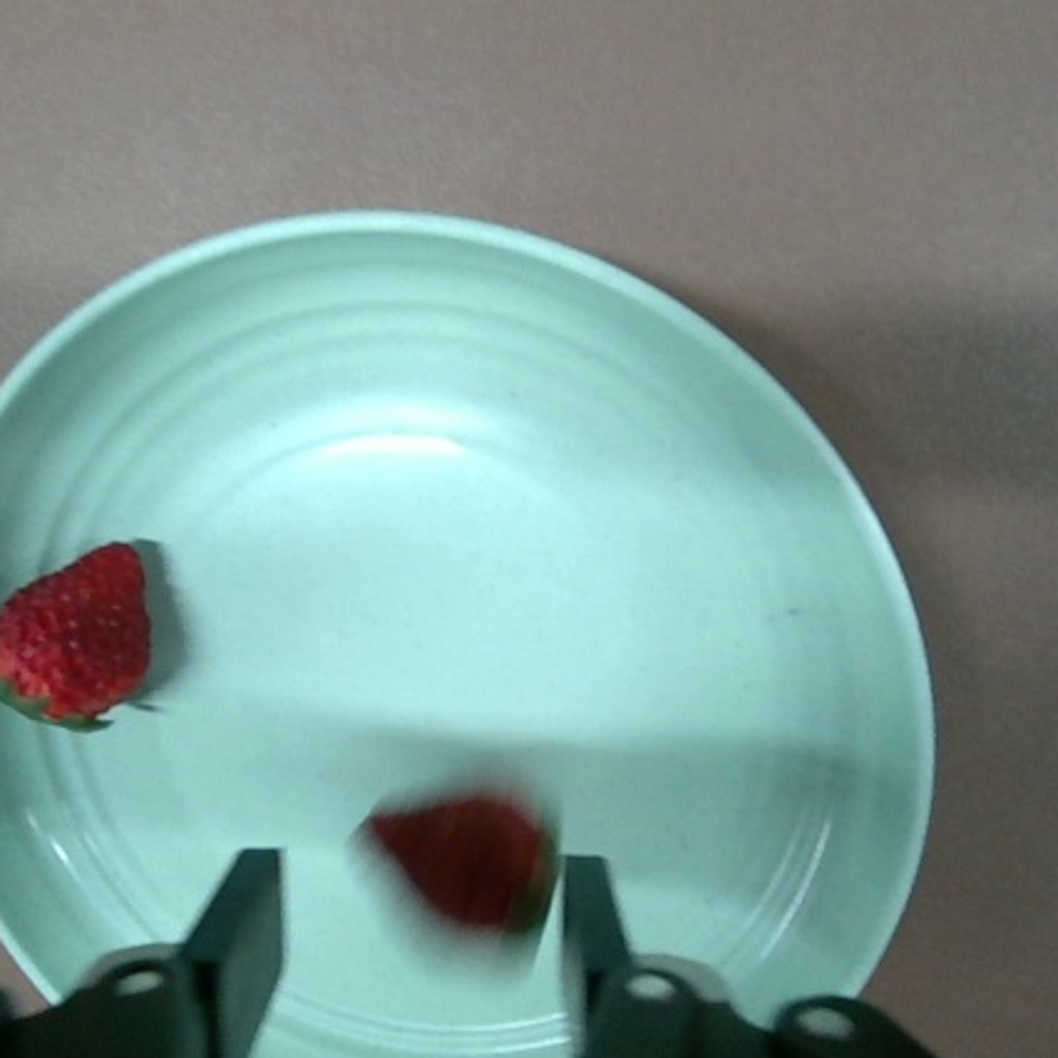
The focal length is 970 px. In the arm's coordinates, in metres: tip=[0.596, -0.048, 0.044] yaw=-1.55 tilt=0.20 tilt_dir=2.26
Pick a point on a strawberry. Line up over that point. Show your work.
Strawberry: at (70, 639)
Spot straight below the gripper: (445, 872)
Offset right in the image ~ -0.072 m
Offset up in the image ~ 0.046 m
Image right, in the arm's axes = (cos(yaw), sin(yaw)) = (cos(-1.55), sin(-1.55)) = (0.021, -1.000)
Image up, in the arm's axes = (-sin(yaw), cos(yaw)) = (1.000, 0.021)
Move = offset right * image right + offset up * image up = -0.072 * (0.021, -1.000) + 0.046 * (1.000, 0.021) = (0.044, 0.073) m
New position = tip + move = (0.596, -0.048) + (0.044, 0.073) = (0.640, 0.025) m
Distance to move = sqrt(0.044**2 + 0.073**2) = 0.085 m
Lined up to begin with (within 0.02 m)? 0.085 >= 0.02, so no
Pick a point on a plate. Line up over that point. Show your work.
Plate: at (468, 505)
Spot straight below the gripper: (445, 872)
Offset right in the image ~ 0.002 m
Offset up in the image ~ 0.069 m
Image right, in the arm's axes = (cos(yaw), sin(yaw)) = (cos(-1.55), sin(-1.55)) = (0.021, -1.000)
Image up, in the arm's axes = (-sin(yaw), cos(yaw)) = (1.000, 0.021)
Move = offset right * image right + offset up * image up = 0.002 * (0.021, -1.000) + 0.069 * (1.000, 0.021) = (0.069, -0.001) m
New position = tip + move = (0.596, -0.048) + (0.069, -0.001) = (0.665, -0.049) m
Distance to move = sqrt(0.069**2 + (-0.001)**2) = 0.069 m
Lined up to begin with (within 0.02 m)? 0.069 >= 0.02, so no
